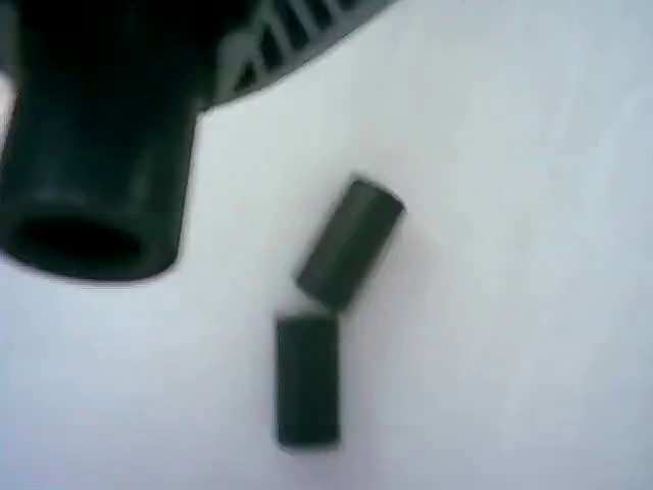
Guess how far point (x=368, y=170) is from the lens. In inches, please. 11.4 inches
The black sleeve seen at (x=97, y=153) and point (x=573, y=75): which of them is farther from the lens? point (x=573, y=75)
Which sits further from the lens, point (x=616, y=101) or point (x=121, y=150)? point (x=616, y=101)
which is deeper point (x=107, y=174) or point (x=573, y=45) point (x=573, y=45)
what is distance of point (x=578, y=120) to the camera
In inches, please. 11.5 inches
